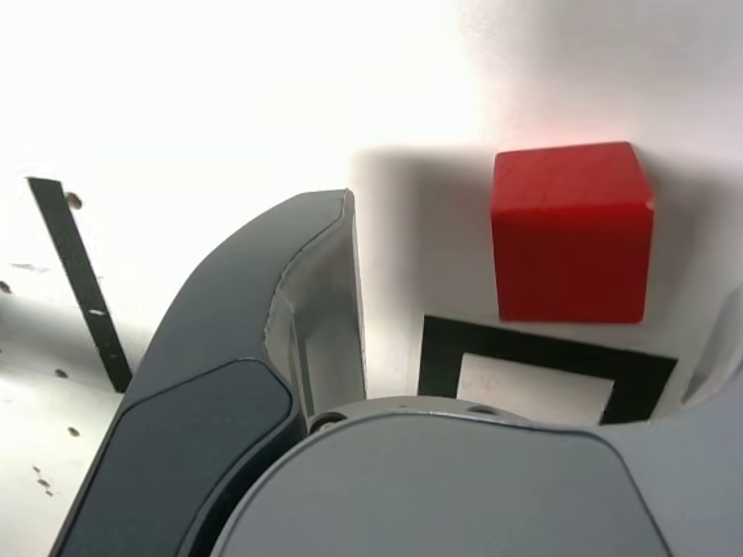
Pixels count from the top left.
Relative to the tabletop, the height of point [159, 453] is 5.3 in.
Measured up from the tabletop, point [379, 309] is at 0.0 in.
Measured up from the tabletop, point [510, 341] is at 0.0 in.
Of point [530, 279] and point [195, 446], point [530, 279] is lower.
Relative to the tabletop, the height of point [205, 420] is 5.1 in.
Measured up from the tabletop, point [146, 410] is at 5.1 in.
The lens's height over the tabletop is 6.5 in.
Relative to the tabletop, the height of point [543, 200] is 1.6 in.
